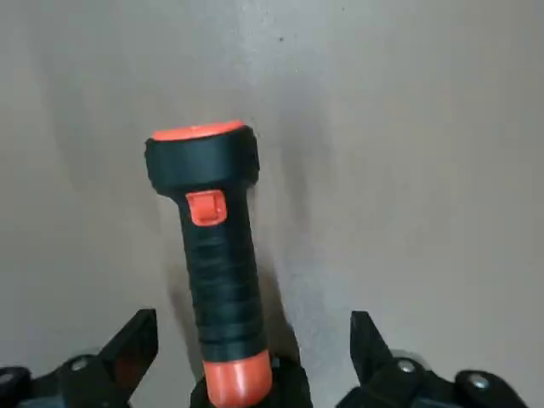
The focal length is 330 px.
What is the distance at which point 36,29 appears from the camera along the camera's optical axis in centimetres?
18.0

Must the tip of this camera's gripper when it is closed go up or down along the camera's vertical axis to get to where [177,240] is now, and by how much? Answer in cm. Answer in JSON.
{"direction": "up", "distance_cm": 3.1}

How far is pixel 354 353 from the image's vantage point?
12.9 cm

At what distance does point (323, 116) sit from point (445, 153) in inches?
3.20

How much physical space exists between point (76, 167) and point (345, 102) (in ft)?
0.540

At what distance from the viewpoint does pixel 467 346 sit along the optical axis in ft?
0.756

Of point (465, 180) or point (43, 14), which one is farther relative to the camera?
point (465, 180)

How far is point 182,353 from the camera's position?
0.219 metres

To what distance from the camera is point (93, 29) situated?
0.182 metres

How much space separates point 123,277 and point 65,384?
12.7 cm

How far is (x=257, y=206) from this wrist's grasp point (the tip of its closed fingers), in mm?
72

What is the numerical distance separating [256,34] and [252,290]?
0.465 feet

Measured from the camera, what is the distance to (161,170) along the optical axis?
0.133 meters

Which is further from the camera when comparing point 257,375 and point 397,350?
point 397,350

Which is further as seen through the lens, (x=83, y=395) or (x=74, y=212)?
(x=74, y=212)

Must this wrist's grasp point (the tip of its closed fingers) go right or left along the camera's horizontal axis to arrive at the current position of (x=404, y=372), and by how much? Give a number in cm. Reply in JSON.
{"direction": "right", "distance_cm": 4.5}

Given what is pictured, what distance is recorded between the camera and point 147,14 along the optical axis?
18.2cm

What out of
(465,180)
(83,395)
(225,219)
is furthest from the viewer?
(465,180)

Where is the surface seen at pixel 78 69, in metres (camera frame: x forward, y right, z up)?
(0.185, -0.110, 0.079)

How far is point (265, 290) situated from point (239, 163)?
4.18 inches

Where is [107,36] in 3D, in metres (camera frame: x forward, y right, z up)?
(0.183, -0.093, 0.097)

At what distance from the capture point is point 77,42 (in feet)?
0.598

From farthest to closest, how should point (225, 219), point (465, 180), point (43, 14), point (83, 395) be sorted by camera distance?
point (465, 180), point (43, 14), point (225, 219), point (83, 395)

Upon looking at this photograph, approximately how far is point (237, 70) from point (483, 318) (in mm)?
231

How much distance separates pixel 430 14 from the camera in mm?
190

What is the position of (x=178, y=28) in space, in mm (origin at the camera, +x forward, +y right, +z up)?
(184, -54, 102)

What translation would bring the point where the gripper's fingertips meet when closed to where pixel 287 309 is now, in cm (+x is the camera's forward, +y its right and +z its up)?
(6.2, 1.8, -1.6)
